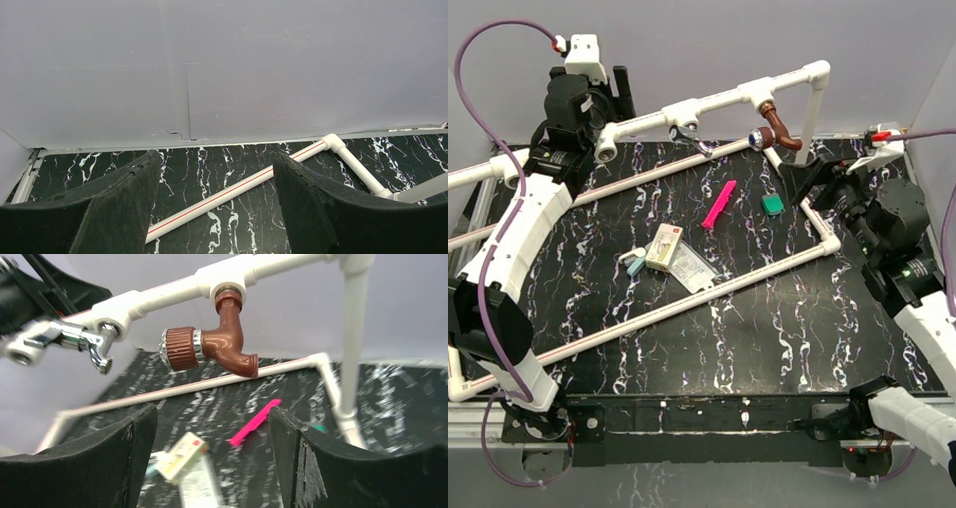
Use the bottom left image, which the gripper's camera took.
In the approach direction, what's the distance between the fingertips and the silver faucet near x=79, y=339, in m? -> Approx. 0.117 meters
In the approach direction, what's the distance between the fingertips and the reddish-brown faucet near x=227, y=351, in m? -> Approx. 0.054 meters
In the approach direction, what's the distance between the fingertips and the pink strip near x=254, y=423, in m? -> Approx. 0.192 meters
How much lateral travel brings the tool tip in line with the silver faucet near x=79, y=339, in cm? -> Left by 15.0 centimeters
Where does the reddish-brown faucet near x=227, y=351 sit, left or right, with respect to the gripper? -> Right
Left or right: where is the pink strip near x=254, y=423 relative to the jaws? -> Right
